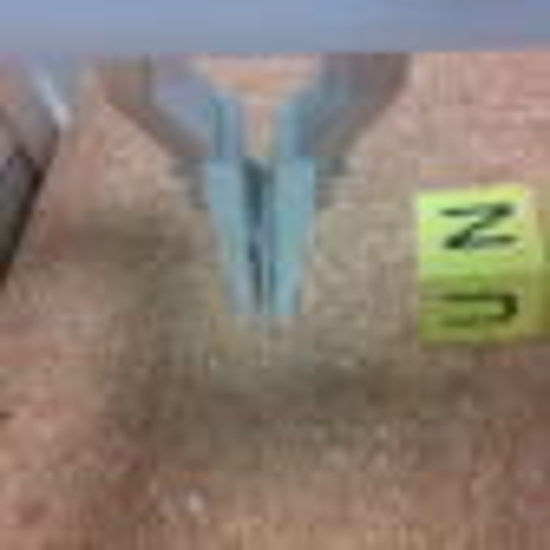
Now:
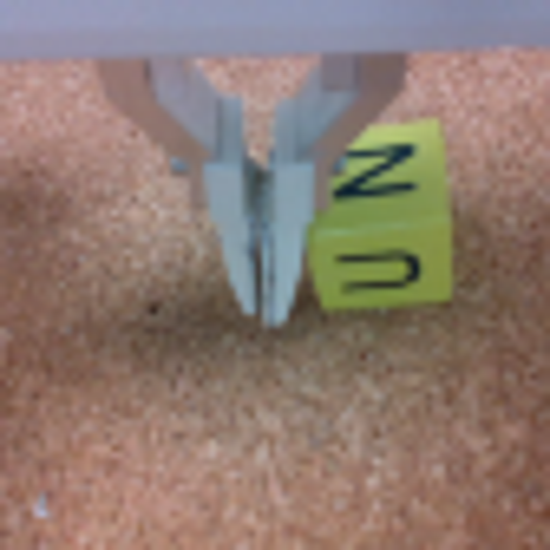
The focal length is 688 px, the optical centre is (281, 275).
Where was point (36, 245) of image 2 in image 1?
[165, 280]
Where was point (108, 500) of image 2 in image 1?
[250, 496]
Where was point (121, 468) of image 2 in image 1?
[258, 470]
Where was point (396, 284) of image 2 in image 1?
[494, 320]
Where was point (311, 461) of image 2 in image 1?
[424, 468]
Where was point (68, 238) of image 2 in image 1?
[193, 275]
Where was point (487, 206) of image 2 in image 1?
out of view
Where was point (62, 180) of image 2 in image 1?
[182, 224]
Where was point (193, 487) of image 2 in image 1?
[323, 487]
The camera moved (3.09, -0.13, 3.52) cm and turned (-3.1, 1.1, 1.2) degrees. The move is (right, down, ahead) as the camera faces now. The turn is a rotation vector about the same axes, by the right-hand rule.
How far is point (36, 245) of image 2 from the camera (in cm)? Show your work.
In image 1: (165, 280)
Lens distortion: small
With the camera's turn undone = (165, 280) rotated by (3.1, -1.1, -1.2) degrees = (151, 245)
Shift in x = 151 - 36 = 115 px
Pixels from centre = 151 - 281 = -130 px
Depth = (focal length · move right - pixels from centre · move ahead) / shift = (688 · 3.09 - (-130) · 3.52) / 115 = (2125.92 - (-457.6)) / 115 = 2583.52 / 115 = 22.5 cm
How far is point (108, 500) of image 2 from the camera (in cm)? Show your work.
In image 1: (250, 496)
Lens distortion: small
With the camera's turn undone = (250, 496) rotated by (3.1, -1.1, -1.2) degrees = (242, 457)
Shift in x = 242 - 108 = 134 px
Pixels from centre = 242 - 281 = -39 px
Depth = (focal length · move right - pixels from centre · move ahead) / shift = (688 · 3.09 - (-39) · 3.52) / 134 = (2125.92 - (-137.28)) / 134 = 2263.2 / 134 = 16.9 cm
